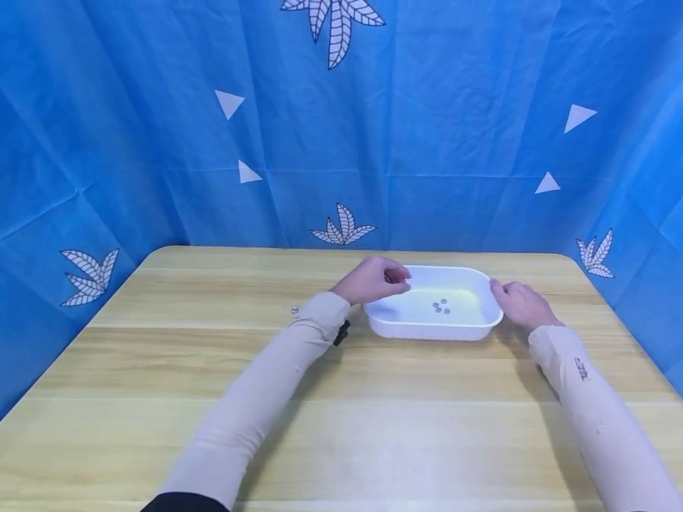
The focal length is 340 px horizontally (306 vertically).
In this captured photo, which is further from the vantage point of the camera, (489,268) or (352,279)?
(489,268)

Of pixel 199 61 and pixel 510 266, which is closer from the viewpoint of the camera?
pixel 199 61

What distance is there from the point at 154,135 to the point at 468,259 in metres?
0.704

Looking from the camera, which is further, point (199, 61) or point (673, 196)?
point (199, 61)

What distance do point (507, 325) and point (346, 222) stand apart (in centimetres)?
41.0

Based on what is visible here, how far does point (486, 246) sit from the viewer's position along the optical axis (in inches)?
30.72

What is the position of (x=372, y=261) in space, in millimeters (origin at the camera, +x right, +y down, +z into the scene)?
(50, 10, 533)

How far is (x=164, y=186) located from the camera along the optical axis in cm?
75.1

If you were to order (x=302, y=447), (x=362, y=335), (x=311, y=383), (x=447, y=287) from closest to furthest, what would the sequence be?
(x=302, y=447), (x=311, y=383), (x=362, y=335), (x=447, y=287)

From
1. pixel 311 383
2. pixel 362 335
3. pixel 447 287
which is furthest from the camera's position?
pixel 447 287

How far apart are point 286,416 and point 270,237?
17.92 inches

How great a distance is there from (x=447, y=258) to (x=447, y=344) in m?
0.254

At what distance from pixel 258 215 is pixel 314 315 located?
0.399 metres

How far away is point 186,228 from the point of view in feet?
2.691

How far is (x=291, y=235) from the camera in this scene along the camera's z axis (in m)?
0.812

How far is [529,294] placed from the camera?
54.7 cm

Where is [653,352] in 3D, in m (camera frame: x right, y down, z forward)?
(0.541, 0.187, 0.527)

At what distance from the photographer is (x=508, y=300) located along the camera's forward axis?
21.67 inches

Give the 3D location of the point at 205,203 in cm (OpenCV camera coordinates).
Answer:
(-29.4, -12.6, 76.8)

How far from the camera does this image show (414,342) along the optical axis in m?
0.584

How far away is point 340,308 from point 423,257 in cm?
36.6

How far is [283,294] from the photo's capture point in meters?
0.668

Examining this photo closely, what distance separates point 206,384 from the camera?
20.87 inches
